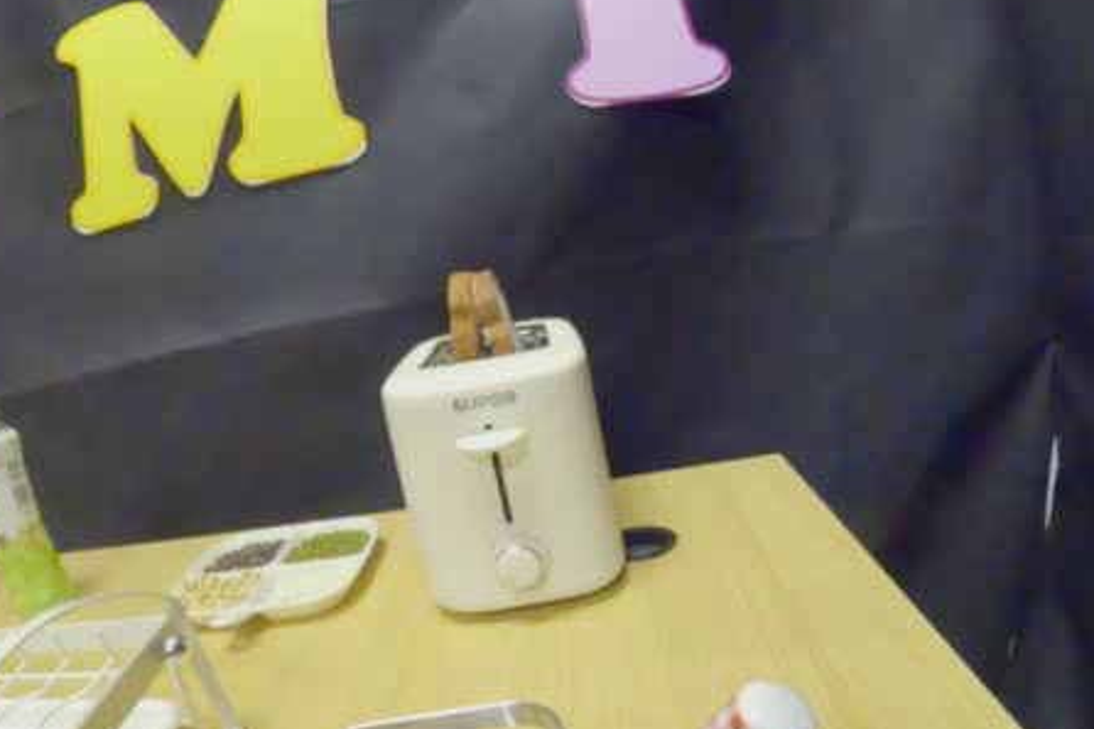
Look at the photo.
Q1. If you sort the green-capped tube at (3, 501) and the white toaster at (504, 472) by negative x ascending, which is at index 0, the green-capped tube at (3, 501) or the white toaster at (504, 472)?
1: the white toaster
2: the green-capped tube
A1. 1

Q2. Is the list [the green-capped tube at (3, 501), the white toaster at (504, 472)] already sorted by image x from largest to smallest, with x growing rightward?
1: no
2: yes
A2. 1

